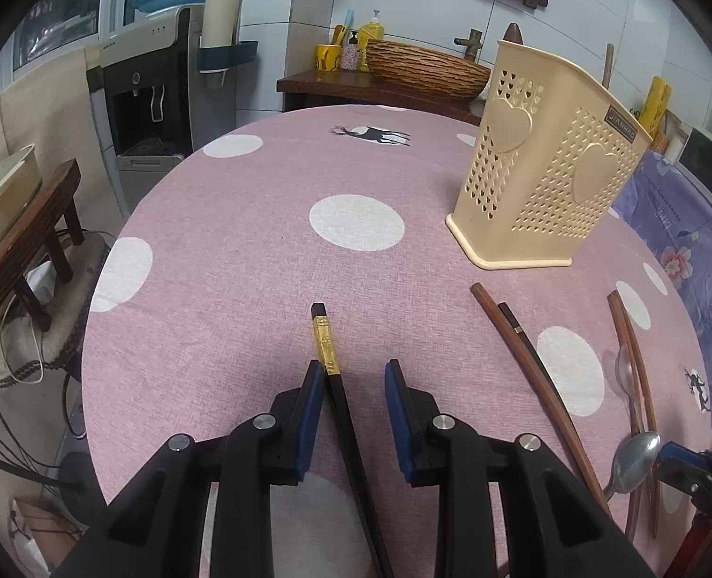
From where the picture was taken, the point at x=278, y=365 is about 129 mm away.
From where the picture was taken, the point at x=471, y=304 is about 172 mm away.
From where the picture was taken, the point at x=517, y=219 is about 164 mm away.
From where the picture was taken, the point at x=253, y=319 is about 143 mm away.
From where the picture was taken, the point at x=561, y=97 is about 94 mm away.
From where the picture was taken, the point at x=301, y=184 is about 233 mm away.
